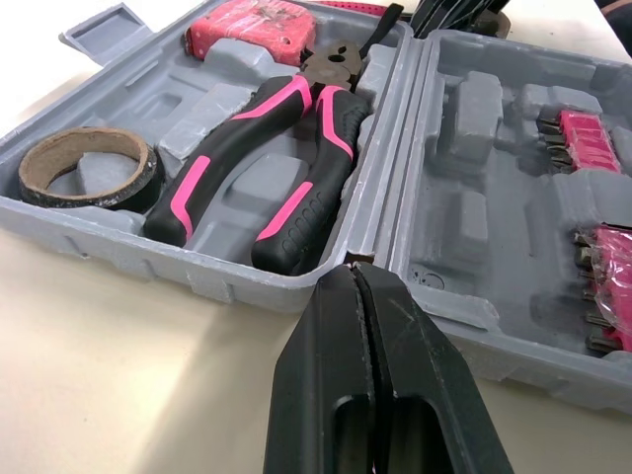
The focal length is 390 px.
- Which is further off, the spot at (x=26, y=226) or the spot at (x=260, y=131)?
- Comparing the spot at (x=260, y=131) and the spot at (x=26, y=226), the more distant object is the spot at (x=260, y=131).
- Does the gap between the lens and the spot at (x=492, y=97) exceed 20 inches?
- No
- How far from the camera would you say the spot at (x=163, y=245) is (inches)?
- Measured from the camera, the spot at (x=163, y=245) is 4.0 inches away.
